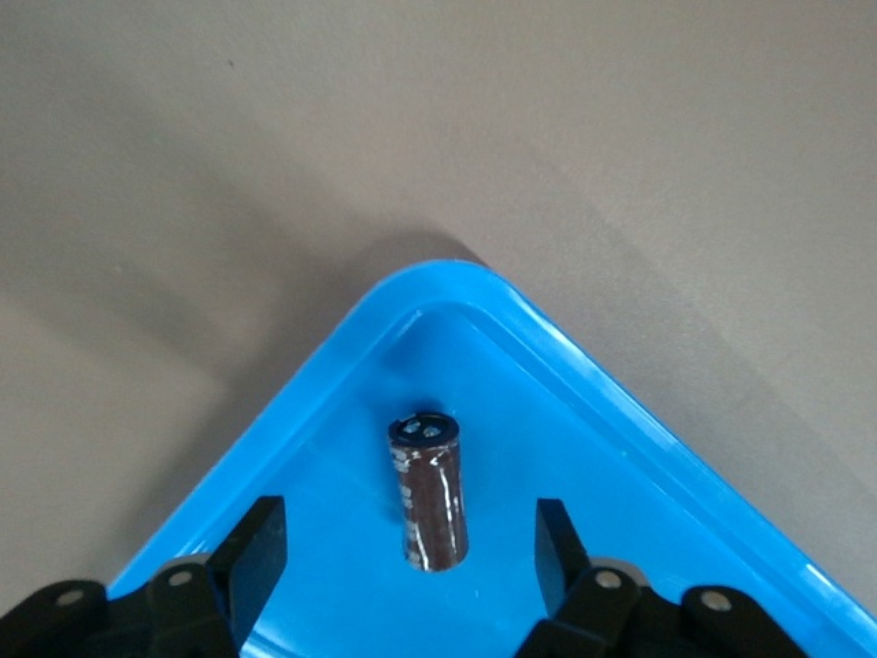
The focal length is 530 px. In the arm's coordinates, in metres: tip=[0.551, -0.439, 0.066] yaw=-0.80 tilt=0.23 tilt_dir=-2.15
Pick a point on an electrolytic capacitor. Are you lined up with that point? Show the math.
Electrolytic capacitor: at (428, 491)
Spot straight below the gripper: (410, 465)
Gap right in the picture ≈ 0.007 m
Gap up in the picture ≈ -0.012 m
Picture right, in the arm's axes = (cos(yaw), sin(yaw)) = (cos(-0.80), sin(-0.80)) = (0.697, -0.717)
Picture up, in the arm's axes = (-sin(yaw), cos(yaw)) = (0.717, 0.697)
Move = gap right · picture right + gap up · picture up = 0.007 · (0.697, -0.717) + (-0.012) · (0.717, 0.697) = (-0.004, -0.013) m
Goal = tip + move = (0.551, -0.439) + (-0.004, -0.013) = (0.547, -0.452) m
Length of the move = √((-0.004)² + (-0.013)²) = 0.014 m
Lined up (within 0.02 m)? 0.014 < 0.02, so yes
